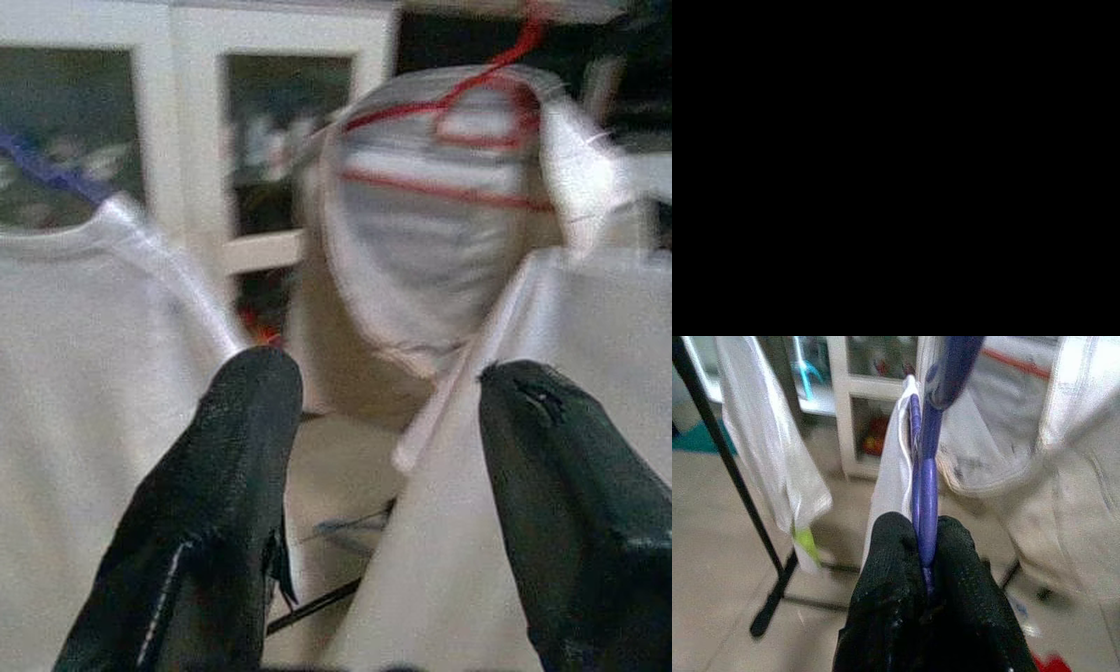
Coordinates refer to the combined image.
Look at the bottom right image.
Find the real distance, not the image one, between the spot at (1056, 573) and the spot at (800, 545). Measure in cm. Number only.
Answer:
46.8
Tell me which of the spot at (1056, 573) and the spot at (751, 513) sits nearer to the lens.
Answer:
spot at (1056, 573)
What depth does the camera see the spot at (1056, 563) at (cm)? Number only.
Answer:
43.6
What's the distance from my viewpoint to the spot at (799, 597) (cm)? Number only.
Answer:
88.1
closest to cam between the spot at (1105, 619) and the spot at (800, 545)?
Answer:
spot at (800, 545)
